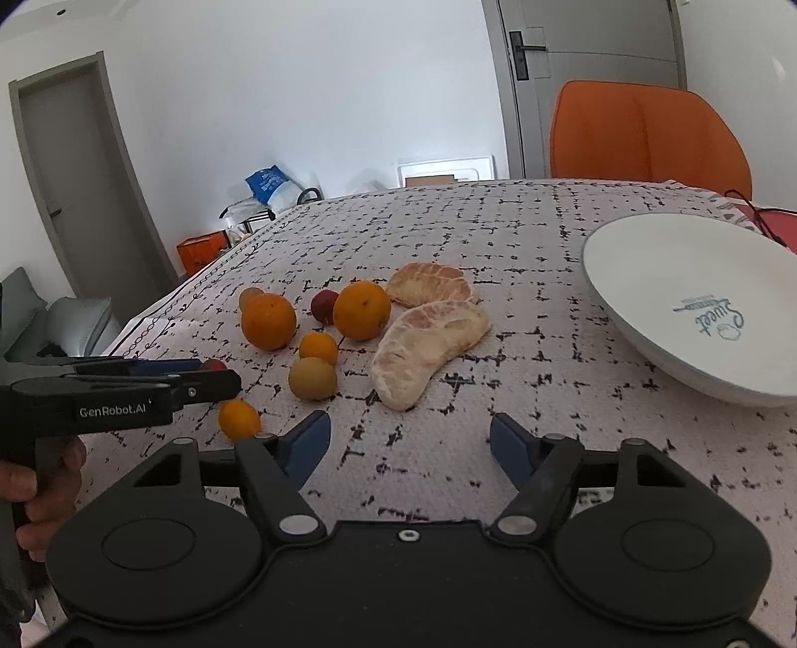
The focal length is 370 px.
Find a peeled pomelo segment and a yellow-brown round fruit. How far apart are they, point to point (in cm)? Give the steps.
Peeled pomelo segment: pixel (430, 334), depth ~ 21.7 cm
Yellow-brown round fruit: pixel (311, 379), depth ~ 20.0 cm
Difference across the image ~ 7.1 cm
Depth difference = 21.7 - 20.0 = 1.7 cm
Straight-line distance = sqrt(difference across the image**2 + depth difference**2) = sqrt(7.1**2 + 1.7**2) = 7.3 cm
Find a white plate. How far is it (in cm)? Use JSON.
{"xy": [701, 293], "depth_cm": 20.5}
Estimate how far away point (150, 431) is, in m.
0.207
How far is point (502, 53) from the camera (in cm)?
123.9
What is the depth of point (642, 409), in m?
0.156
